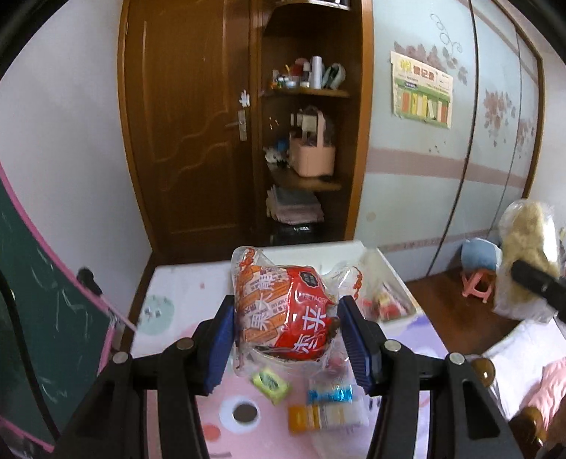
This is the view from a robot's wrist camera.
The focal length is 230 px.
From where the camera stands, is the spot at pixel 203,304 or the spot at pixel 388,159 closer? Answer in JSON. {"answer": "spot at pixel 203,304"}
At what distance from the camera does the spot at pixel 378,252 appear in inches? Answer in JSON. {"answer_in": 19.7}
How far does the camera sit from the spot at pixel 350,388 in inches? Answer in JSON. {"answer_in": 11.8}
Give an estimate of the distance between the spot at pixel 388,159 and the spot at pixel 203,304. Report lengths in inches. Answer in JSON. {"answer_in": 36.0}
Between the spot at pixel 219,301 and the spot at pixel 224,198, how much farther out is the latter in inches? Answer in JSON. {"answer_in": 41.2}
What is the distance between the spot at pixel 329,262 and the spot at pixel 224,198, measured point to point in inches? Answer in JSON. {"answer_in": 45.4}
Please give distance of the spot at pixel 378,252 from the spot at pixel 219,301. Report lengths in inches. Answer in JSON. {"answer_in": 15.2}
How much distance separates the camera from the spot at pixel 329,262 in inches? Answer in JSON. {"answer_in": 21.8}
